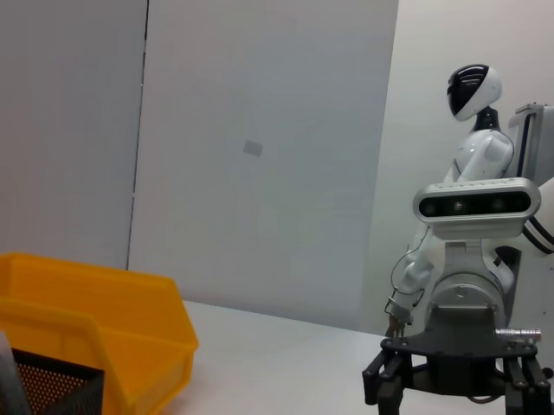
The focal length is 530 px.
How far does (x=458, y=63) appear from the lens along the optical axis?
98.96 inches

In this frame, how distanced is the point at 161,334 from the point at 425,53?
2.351m

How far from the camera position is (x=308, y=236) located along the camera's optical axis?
33.91 inches

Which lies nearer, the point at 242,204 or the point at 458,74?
the point at 242,204

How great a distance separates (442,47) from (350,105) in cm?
191.3

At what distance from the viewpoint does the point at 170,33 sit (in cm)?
88.0

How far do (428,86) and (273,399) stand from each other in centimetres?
228.1

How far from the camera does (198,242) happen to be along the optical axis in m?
0.899

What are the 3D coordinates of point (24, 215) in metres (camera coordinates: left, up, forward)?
(0.300, -0.007, 0.648)

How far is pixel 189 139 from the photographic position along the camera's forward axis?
35.00 inches

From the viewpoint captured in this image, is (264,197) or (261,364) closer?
(261,364)

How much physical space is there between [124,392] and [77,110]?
464 millimetres

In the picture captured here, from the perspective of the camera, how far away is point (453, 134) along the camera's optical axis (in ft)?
8.384

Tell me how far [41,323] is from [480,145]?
176.7cm

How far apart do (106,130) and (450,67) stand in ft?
6.928

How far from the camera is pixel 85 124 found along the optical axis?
2.457 ft

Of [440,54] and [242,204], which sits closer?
[242,204]

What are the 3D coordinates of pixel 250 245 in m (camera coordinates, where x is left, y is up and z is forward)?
(0.035, -0.060, 0.881)

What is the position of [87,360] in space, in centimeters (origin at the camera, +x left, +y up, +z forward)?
(13.6, -11.2, 39.6)

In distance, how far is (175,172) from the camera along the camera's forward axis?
89.8 centimetres

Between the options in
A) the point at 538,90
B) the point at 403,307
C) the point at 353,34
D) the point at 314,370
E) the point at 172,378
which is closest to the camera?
the point at 172,378

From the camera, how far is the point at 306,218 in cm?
86.0

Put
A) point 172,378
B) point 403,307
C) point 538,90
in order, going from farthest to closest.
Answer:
point 538,90 → point 403,307 → point 172,378
